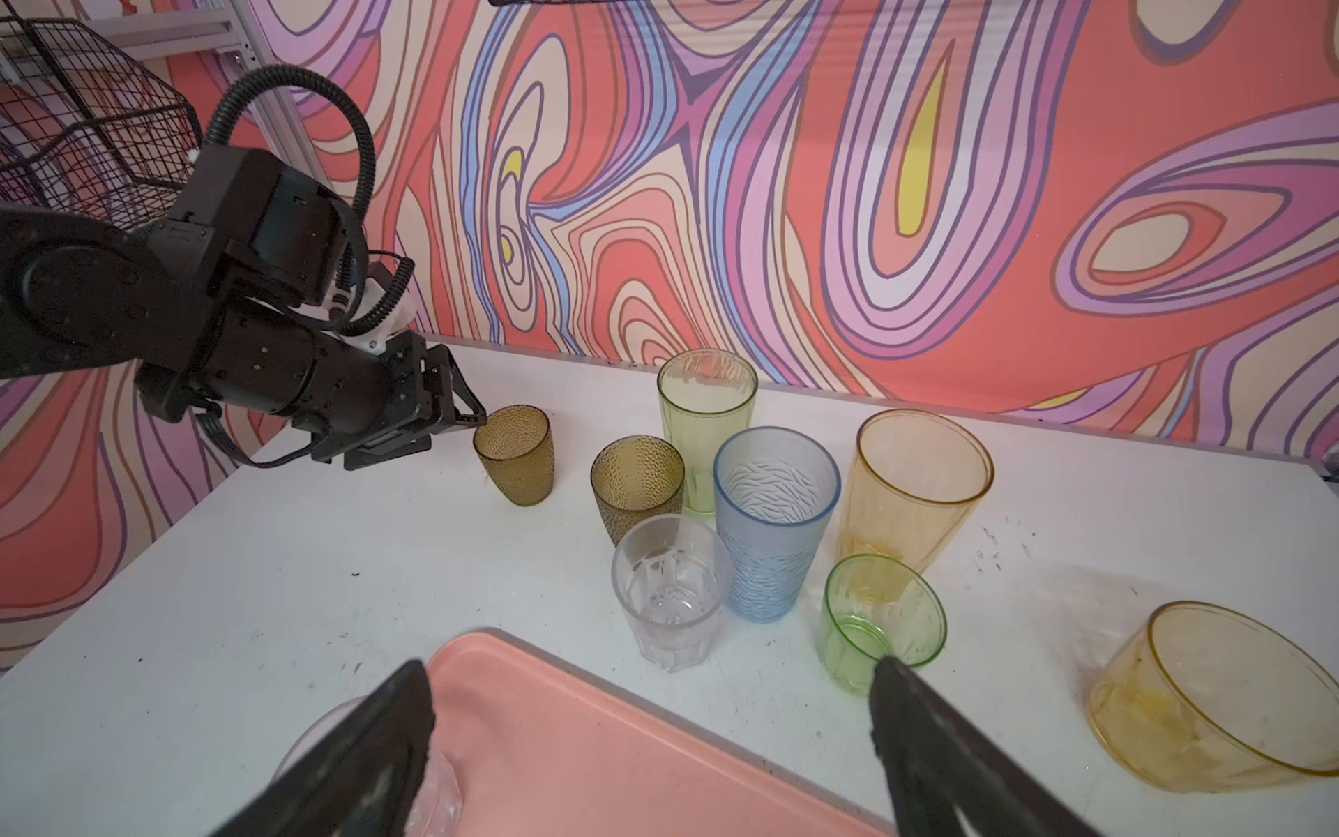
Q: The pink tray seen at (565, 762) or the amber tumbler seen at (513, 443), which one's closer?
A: The pink tray
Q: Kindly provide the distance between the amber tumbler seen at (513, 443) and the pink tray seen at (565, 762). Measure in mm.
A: 243 millimetres
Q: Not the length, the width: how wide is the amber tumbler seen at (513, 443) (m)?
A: 0.065 metres
